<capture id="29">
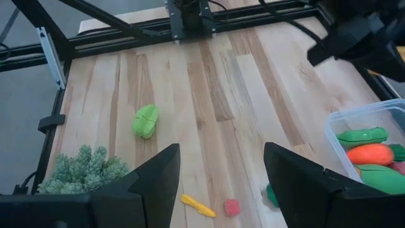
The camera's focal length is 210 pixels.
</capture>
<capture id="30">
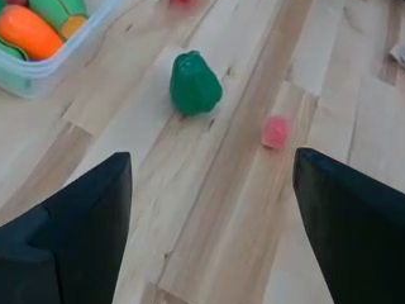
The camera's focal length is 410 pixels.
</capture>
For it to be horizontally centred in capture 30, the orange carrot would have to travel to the right.
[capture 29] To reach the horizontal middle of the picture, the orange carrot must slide left.
